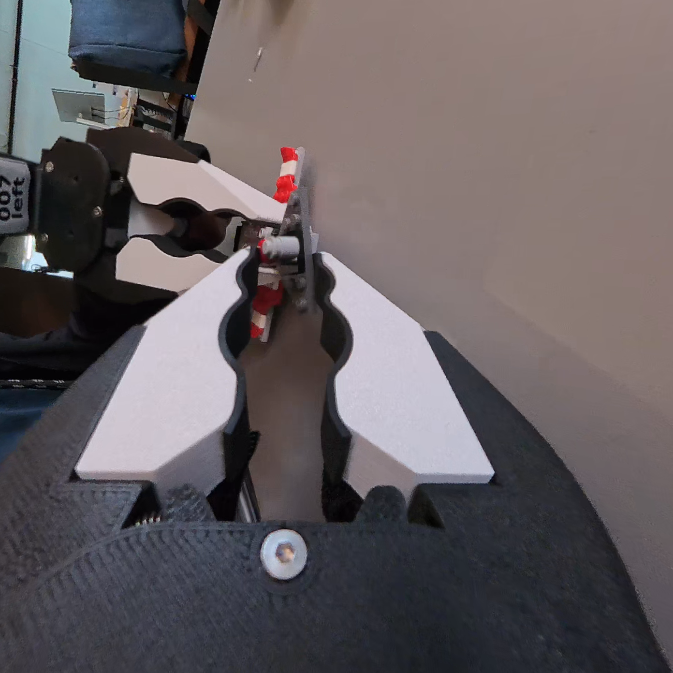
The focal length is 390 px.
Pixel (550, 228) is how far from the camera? About 110mm.
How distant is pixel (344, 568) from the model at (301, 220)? About 115mm.
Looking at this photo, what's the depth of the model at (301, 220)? About 142mm.
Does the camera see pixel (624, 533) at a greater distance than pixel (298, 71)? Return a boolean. False
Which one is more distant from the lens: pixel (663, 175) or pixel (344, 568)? Pixel (663, 175).
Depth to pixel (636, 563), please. About 94mm.
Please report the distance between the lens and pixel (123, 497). About 60mm.
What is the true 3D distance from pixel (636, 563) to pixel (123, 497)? About 100mm.
